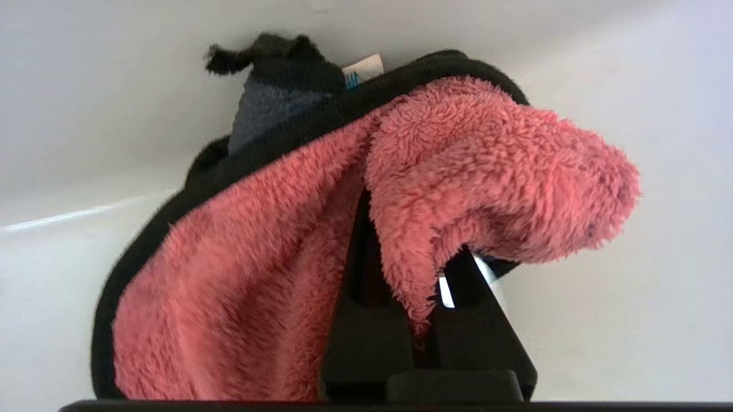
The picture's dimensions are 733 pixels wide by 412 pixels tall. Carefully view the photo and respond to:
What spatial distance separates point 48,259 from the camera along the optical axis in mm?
154

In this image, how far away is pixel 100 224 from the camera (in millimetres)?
153

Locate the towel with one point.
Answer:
[275,258]

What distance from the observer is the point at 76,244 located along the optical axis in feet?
0.50
